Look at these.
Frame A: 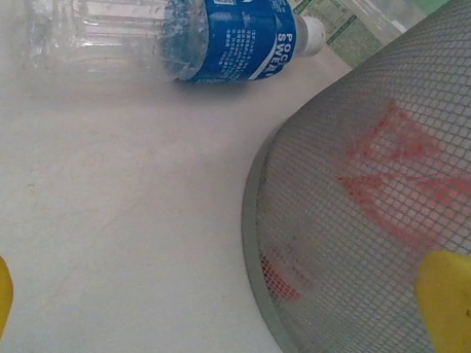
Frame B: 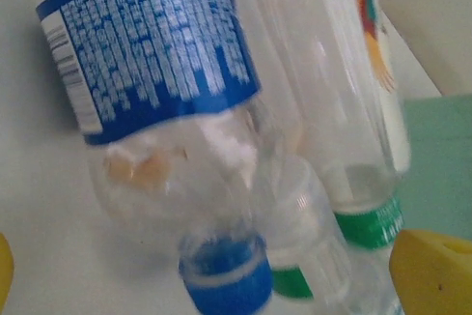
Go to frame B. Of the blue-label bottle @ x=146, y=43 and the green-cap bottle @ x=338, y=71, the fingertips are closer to the blue-label bottle.
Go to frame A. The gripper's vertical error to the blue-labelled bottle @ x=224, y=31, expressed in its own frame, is 2 centimeters up.
